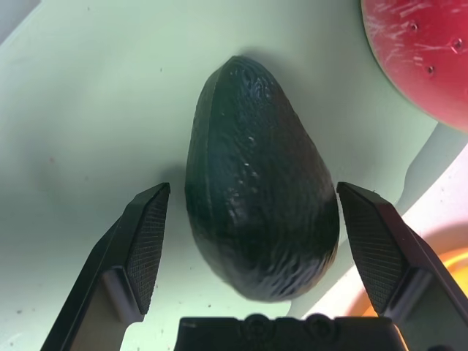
If you measured the dark green avocado with a tape, what would you get along its longest side? Round it. Tell me briefly.
Taking its longest dimension, the dark green avocado measures about 0.09 metres.
Estimate the dark green avocado's real width, not how big it looks in the image. Round it. Tell me briefly.
For the dark green avocado, the width is 0.06 metres.
